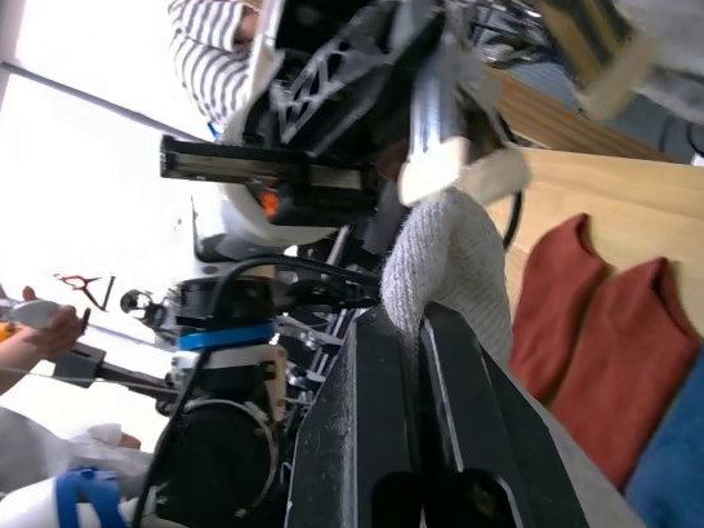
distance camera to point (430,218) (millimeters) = 96
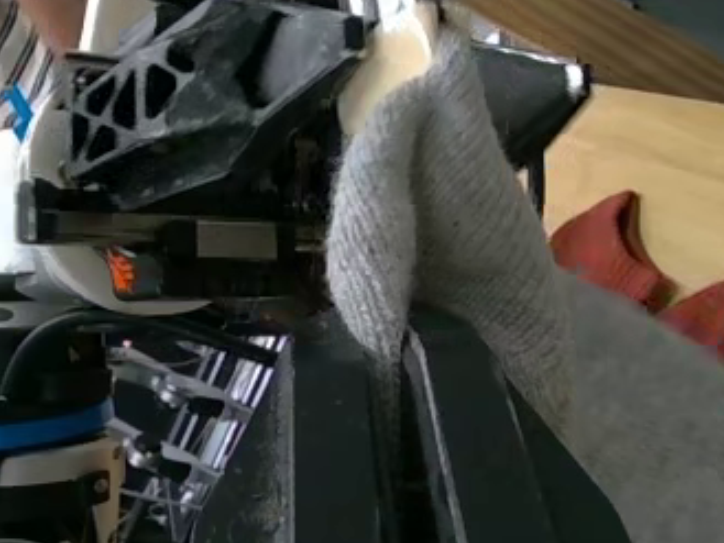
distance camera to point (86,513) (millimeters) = 280
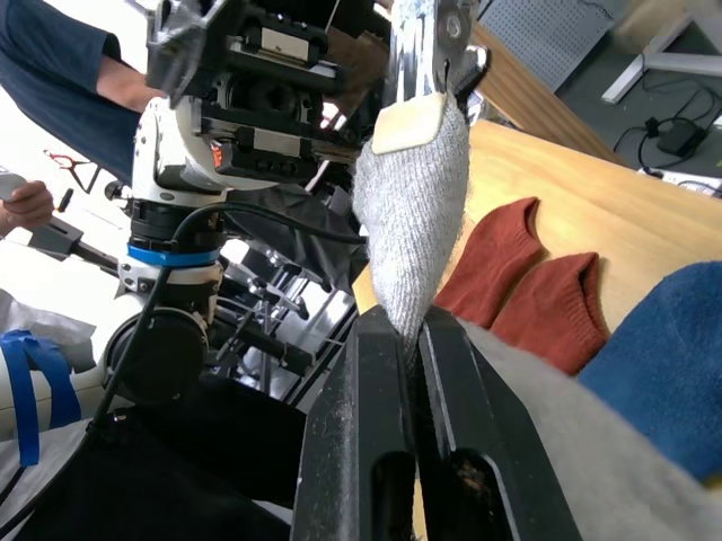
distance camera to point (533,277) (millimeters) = 328
